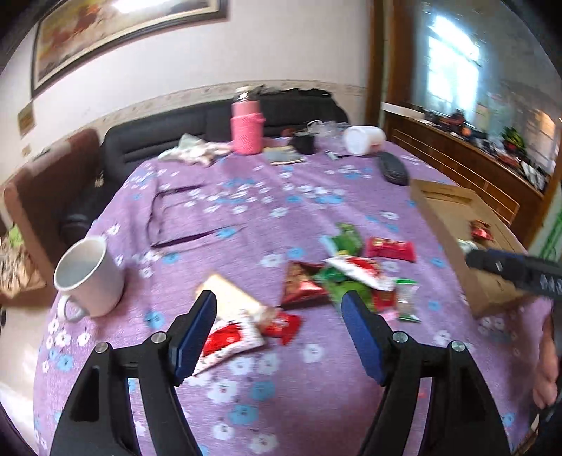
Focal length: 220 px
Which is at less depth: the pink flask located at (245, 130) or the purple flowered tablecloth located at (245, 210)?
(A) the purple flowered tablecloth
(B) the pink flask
A
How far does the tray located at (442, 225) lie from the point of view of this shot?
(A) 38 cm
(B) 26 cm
B
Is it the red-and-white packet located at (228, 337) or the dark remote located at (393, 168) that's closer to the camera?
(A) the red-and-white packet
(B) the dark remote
A
